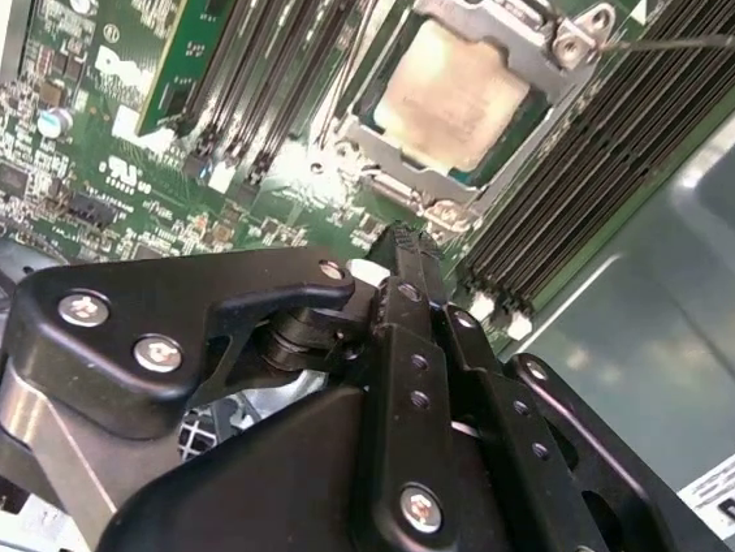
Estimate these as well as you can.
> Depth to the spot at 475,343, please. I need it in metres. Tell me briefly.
Measured from the camera, the spot at 475,343 is 0.120 metres away.
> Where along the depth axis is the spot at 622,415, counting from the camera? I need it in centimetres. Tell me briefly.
The spot at 622,415 appears at a camera distance of 17.1 centimetres.
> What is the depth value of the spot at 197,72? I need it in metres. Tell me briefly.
From the lens, the spot at 197,72 is about 0.169 metres away.
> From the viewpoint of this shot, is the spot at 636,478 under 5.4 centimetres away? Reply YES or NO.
NO
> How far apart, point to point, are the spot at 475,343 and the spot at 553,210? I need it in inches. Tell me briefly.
The 3D distance between the spot at 475,343 and the spot at 553,210 comes to 4.1 inches.
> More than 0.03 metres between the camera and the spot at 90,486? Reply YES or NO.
YES
